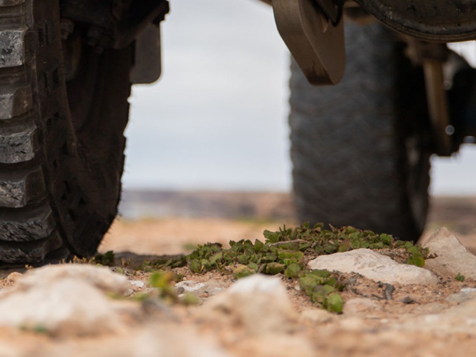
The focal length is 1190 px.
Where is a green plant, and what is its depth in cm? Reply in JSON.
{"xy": [291, 258], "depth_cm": 129.7}
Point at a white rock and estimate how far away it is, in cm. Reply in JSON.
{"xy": [57, 308], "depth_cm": 95.4}
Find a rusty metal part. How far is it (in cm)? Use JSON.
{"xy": [299, 7], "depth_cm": 139.5}
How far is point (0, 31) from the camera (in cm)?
126.5
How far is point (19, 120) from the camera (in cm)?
130.8
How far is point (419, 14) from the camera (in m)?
1.388
